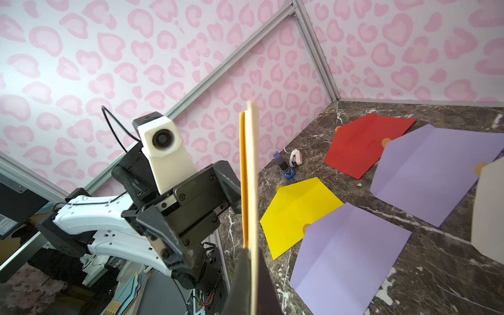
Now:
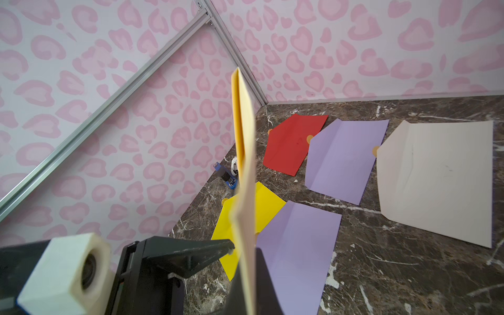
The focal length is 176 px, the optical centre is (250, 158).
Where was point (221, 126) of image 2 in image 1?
[286, 117]
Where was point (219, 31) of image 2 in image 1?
[300, 22]
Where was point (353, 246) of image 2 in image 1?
[420, 269]
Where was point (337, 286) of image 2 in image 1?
[390, 303]
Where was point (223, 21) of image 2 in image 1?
[307, 11]
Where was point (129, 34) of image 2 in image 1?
[222, 28]
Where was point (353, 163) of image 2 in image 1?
[441, 179]
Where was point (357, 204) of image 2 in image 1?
[437, 226]
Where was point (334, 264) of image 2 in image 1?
[390, 280]
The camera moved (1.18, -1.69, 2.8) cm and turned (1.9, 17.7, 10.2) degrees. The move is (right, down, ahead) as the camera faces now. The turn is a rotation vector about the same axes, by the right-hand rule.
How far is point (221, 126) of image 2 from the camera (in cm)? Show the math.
Match in image 1: (286, 117)
Lens distortion: small
Without the rotation = (286, 117) rotated by (-1.9, -17.7, -10.2) degrees = (224, 123)
Disparity in x = 224 − 221 = 3 px, too small to triangulate
Depth ≈ 77.4 cm
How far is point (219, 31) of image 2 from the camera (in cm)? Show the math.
Match in image 1: (300, 22)
Lens distortion: small, but non-square pixels can throw off triangulation
Depth ≈ 66.3 cm
